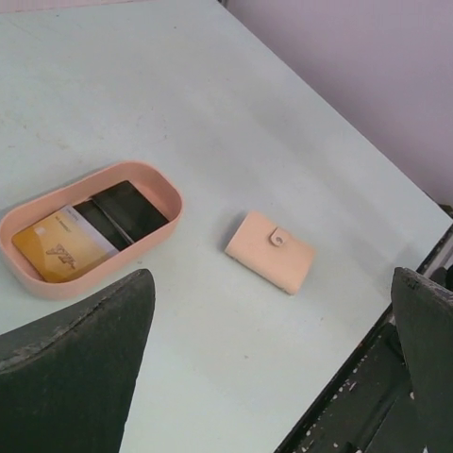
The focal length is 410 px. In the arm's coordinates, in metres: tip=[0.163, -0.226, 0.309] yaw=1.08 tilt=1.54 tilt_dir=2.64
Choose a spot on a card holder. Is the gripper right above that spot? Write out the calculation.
Card holder: pixel (264, 247)
Where the gripper would land: (147, 435)
Offset right in the picture ≈ 0.102 m
Offset up in the picture ≈ 0.221 m
Picture right, in the arm's axes = (cos(yaw), sin(yaw)) = (cos(1.08), sin(1.08)) = (0.471, 0.882)
Picture up, in the arm's axes = (-sin(yaw), cos(yaw)) = (-0.882, 0.471)
Move = offset right × picture right + offset up × picture up = 0.102 × (0.471, 0.882) + 0.221 × (-0.882, 0.471) = (-0.147, 0.194) m
Target = tip + move = (0.163, -0.226) + (-0.147, 0.194) = (0.016, -0.032) m
Distance to move = √((-0.147)² + 0.194²) = 0.243 m
Lined up (within 0.02 m)? 0.243 ≥ 0.02, so no
